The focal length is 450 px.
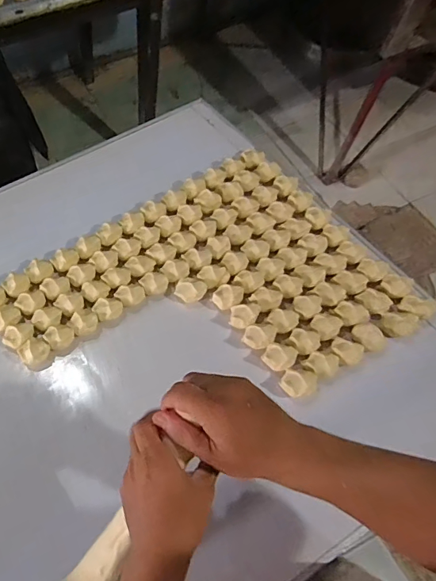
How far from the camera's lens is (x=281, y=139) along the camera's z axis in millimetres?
2218

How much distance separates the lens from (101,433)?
0.610 metres

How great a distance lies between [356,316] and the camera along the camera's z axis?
71.9 centimetres

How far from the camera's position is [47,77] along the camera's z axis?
207.0 centimetres

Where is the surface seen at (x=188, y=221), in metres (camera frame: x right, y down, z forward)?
(-0.058, -0.119, 0.797)

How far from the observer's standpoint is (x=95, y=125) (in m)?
2.200

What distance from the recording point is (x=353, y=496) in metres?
0.385

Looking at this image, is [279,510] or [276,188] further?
[276,188]

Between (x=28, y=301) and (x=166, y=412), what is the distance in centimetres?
38.3

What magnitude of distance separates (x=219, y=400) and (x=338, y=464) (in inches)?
4.42

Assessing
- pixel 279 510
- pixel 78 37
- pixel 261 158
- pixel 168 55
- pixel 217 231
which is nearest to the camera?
pixel 279 510

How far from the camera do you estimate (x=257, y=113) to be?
2.354 meters

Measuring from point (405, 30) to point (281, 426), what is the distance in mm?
1516

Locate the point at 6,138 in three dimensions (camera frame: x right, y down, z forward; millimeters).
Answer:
(-489, -351, 979)

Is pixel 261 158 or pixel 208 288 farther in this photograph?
pixel 261 158

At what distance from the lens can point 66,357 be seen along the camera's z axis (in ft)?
2.113

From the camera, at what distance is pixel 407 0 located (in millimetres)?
1449

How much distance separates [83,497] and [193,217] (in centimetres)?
48.7

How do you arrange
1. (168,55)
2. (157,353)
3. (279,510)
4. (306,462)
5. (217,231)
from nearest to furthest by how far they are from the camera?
(306,462), (279,510), (157,353), (217,231), (168,55)

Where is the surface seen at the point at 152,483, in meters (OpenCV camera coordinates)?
(-0.059, 0.172, 0.385)

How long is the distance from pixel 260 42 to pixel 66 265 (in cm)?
233.1
